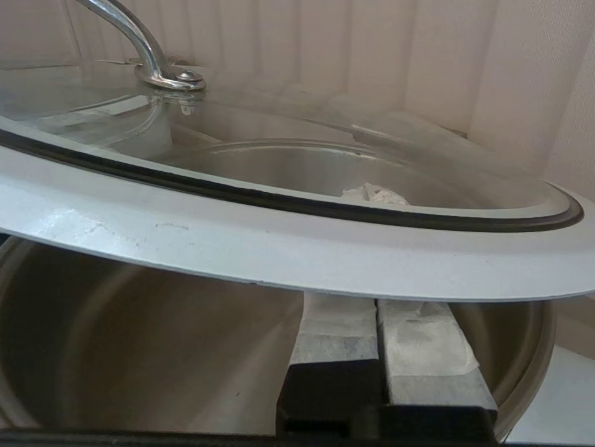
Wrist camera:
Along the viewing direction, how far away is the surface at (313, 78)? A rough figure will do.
I'd say 41 cm.

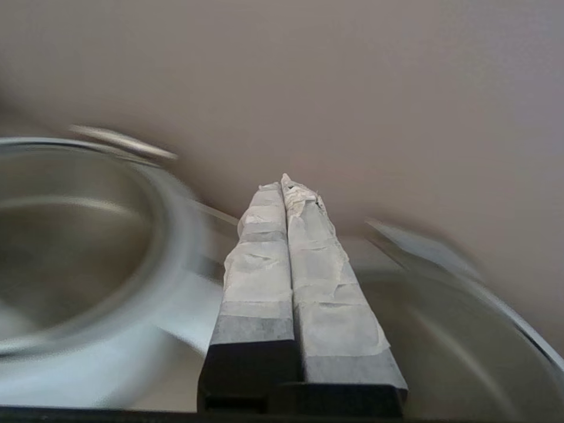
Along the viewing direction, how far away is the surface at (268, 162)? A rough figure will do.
I'd say 49 cm.

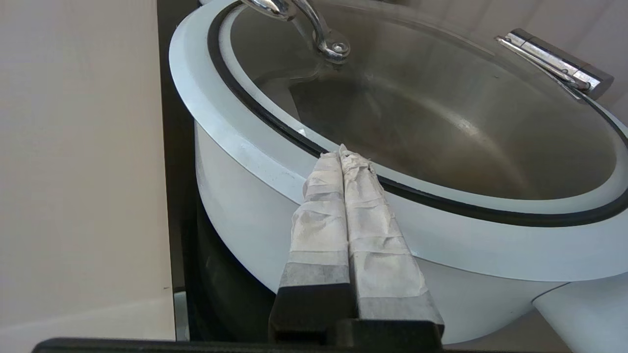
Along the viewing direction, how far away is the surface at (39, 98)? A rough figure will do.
I'd say 28 cm.

